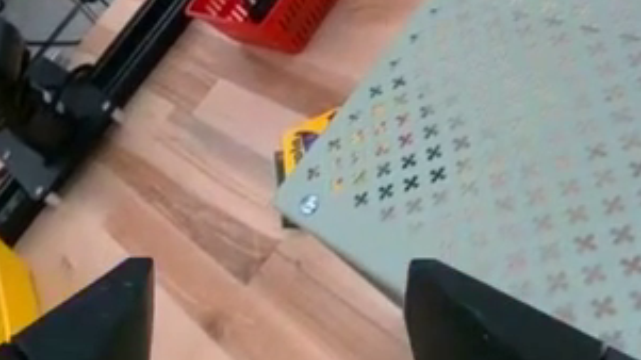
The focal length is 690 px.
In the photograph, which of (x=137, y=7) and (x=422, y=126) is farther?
(x=137, y=7)

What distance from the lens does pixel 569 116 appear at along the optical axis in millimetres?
273

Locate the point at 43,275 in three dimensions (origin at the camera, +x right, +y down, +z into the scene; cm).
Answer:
(-26.0, 9.0, 62.2)

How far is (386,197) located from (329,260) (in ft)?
0.593

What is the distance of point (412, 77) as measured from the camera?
0.323 meters

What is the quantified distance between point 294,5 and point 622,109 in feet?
1.136

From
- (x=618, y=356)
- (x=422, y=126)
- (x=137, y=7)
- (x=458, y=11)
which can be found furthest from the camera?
(x=137, y=7)

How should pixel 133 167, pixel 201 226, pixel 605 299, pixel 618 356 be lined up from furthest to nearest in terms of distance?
pixel 133 167, pixel 201 226, pixel 605 299, pixel 618 356

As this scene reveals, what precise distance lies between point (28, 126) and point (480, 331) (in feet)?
2.105

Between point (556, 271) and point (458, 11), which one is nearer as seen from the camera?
point (556, 271)

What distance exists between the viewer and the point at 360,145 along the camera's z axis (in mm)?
318

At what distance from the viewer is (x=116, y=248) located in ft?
1.931

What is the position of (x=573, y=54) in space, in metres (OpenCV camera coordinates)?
(0.097, -0.049, 0.287)

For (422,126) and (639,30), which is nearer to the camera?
(639,30)

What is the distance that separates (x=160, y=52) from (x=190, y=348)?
1.132ft

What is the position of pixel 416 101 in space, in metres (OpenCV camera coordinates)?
(0.041, -0.035, 0.314)

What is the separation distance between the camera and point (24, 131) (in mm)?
645

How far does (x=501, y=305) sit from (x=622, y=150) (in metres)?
0.185

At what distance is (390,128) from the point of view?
12.34 inches

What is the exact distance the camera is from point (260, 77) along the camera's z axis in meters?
0.607

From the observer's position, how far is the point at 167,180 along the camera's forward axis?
601 mm

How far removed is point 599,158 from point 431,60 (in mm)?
92

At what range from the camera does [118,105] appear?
0.697 m
